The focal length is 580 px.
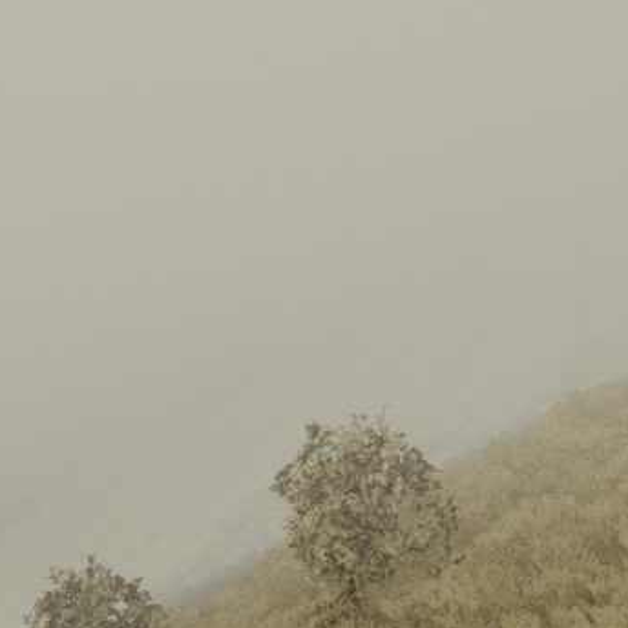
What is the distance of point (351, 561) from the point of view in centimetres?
825

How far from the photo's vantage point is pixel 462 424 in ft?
55.9

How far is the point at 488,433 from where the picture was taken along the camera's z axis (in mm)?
15190

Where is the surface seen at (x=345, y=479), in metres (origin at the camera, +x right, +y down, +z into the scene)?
(0.46, 2.64, 9.30)

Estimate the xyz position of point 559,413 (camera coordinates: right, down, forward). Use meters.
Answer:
(4.91, 2.06, 12.43)

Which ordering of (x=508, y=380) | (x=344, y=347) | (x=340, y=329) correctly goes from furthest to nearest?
1. (x=340, y=329)
2. (x=344, y=347)
3. (x=508, y=380)

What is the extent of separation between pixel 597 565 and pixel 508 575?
1.11m

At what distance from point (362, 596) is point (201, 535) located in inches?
421

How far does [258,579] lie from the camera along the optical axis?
36.9 feet

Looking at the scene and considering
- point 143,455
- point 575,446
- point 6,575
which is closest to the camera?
point 575,446

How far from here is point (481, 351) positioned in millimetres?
26672

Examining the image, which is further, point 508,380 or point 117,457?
point 117,457

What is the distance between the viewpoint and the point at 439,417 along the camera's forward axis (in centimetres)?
1907

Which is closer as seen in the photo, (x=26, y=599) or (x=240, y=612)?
(x=240, y=612)

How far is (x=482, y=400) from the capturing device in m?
18.5

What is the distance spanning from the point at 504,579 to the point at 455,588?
2.57 feet

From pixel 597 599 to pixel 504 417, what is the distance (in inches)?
342

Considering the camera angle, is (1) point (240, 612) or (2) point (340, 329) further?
(2) point (340, 329)
